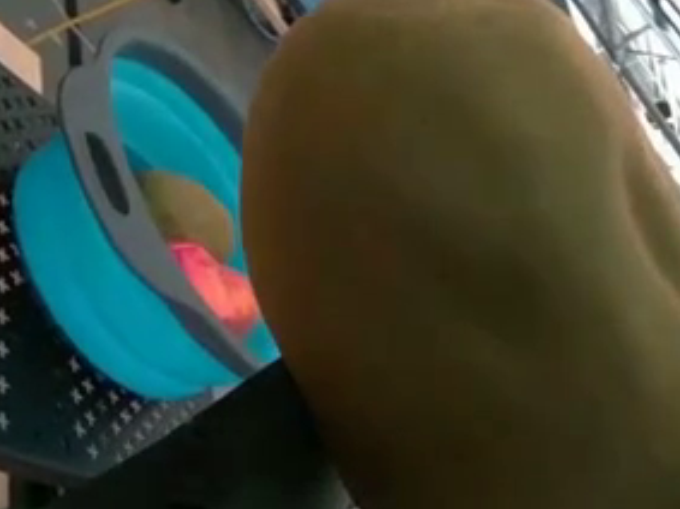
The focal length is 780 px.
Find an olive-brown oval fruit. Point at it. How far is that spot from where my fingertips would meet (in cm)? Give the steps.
Where the fingertips would meet: pixel (513, 354), depth ≈ 10.9 cm
Olive-brown oval fruit: pixel (479, 270), depth ≈ 7.5 cm
Forward = object depth - fingertip depth = 7.5 - 10.9 = -3.4 cm
Right of the fingertips ≈ -0.7 cm
Down from the fingertips ≈ -1.4 cm
Distance = sqrt(forward^2 + right^2 + down^2) = sqrt((-3.4)^2 + (-0.7)^2 + (-1.4)^2) = 3.7 cm
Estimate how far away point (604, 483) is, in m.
0.07
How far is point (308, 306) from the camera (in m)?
0.08
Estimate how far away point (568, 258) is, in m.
0.07
